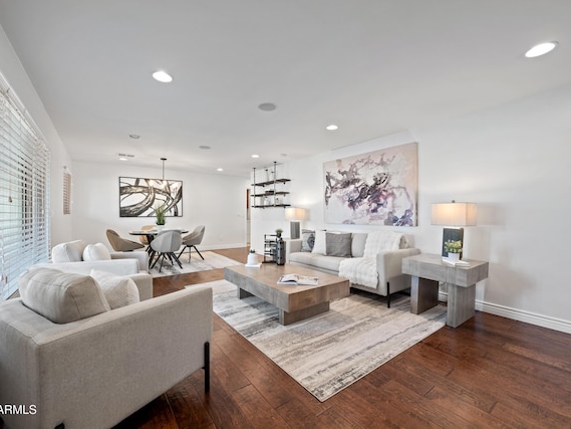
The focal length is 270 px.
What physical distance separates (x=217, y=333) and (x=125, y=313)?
1.44 meters

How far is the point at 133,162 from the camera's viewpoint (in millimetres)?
6296

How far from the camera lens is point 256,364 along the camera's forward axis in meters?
2.03

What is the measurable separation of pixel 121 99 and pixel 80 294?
2.44 meters

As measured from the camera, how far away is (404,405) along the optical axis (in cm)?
161

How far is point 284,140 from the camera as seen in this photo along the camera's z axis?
4378mm

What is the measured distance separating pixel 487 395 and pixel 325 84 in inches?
106

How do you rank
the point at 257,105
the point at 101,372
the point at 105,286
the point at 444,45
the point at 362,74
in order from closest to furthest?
the point at 101,372, the point at 105,286, the point at 444,45, the point at 362,74, the point at 257,105

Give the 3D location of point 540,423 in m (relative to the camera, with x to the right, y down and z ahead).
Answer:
(1.42, 1.16, 1.48)

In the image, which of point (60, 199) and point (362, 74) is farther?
point (60, 199)

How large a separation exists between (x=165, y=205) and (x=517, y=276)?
7239 mm

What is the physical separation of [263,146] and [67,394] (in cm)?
419

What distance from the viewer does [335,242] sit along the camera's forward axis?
432cm

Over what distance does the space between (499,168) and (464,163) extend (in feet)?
1.22

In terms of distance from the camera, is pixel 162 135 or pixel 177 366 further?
pixel 162 135

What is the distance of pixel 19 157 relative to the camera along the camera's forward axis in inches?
85.4

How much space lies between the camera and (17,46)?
6.47 feet

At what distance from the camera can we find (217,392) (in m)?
1.72

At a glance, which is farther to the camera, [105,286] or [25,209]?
[25,209]

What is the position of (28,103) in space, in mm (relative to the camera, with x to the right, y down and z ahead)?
(-2324, -1000, 2409)

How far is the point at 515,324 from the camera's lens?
2781 mm

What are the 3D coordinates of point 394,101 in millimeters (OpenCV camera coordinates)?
(1198, -1232, 2907)

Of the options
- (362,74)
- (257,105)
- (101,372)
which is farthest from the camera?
(257,105)
